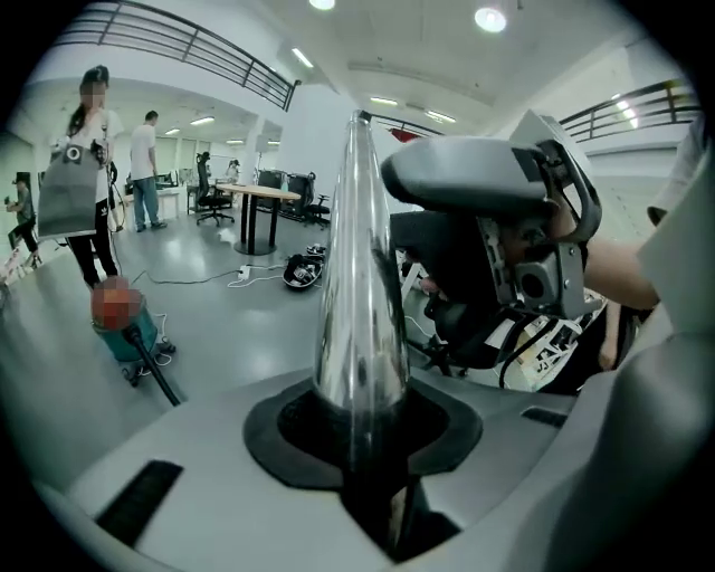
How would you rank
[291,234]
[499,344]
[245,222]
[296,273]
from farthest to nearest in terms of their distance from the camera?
[291,234] → [245,222] → [296,273] → [499,344]

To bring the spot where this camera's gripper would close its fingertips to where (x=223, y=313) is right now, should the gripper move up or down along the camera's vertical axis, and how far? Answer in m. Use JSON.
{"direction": "down", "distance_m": 0.175}

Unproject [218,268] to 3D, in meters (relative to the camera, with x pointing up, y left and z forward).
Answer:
(0.139, 1.414, 1.441)

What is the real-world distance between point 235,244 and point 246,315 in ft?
4.647

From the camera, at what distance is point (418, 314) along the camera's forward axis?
1803mm

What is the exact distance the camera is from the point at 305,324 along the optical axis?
4.030ft

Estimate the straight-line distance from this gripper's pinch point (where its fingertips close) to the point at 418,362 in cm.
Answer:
129.0

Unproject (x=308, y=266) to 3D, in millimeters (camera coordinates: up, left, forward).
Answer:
(166, 506, 1727)

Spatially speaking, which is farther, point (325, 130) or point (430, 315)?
point (325, 130)

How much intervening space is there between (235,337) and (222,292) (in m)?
0.525

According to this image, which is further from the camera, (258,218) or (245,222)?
(258,218)

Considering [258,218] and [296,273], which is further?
[258,218]

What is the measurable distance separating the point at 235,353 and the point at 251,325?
0.247 m

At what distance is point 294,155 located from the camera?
3.745 m

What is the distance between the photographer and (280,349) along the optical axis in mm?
985

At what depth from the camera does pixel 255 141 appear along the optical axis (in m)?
2.916

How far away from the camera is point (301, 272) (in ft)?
5.027

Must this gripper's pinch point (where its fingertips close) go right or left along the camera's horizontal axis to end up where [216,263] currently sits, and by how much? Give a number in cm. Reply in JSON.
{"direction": "left", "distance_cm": 152.3}

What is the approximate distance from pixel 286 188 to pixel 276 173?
240.4cm

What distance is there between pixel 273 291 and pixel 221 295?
17.43 inches

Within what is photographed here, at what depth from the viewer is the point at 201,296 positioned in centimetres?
108.0

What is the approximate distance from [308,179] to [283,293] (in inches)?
119.48

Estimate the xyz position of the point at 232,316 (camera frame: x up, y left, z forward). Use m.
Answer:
(-0.250, 0.900, 1.054)

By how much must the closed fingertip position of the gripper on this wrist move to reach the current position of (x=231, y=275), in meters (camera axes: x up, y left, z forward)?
(0.121, 1.231, 1.322)

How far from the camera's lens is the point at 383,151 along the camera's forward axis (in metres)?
3.379

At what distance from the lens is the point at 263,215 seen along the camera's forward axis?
3.606 m

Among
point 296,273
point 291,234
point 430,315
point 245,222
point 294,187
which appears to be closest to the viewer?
point 430,315
